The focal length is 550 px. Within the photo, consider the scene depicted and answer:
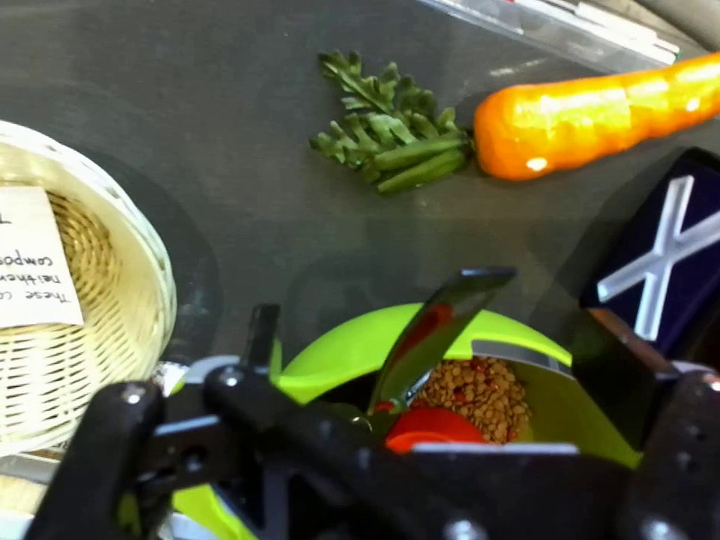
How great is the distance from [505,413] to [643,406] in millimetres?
197

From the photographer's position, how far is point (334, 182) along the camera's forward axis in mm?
273

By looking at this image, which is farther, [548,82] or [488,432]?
[488,432]

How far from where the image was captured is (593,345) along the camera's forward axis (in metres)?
0.155

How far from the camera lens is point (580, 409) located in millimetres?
298

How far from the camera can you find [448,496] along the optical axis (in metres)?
0.075

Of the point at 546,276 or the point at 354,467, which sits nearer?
the point at 354,467

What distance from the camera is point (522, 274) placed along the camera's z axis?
30.4 centimetres

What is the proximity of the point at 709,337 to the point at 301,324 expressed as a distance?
0.628 ft

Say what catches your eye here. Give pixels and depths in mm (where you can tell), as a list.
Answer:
- basket [130,277]: 262 mm
- spoon [423,337]

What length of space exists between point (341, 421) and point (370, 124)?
0.181 meters

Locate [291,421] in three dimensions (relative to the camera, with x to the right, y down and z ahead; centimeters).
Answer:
(-1.2, 2.6, 9.2)

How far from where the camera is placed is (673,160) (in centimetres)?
28.1

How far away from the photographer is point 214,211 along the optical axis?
0.276m

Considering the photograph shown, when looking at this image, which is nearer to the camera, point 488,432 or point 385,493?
point 385,493

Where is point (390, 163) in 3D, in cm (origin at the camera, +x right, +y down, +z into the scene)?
(1.4, -4.9, 25.3)

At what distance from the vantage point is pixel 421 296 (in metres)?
0.306

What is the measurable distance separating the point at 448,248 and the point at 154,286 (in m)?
0.149
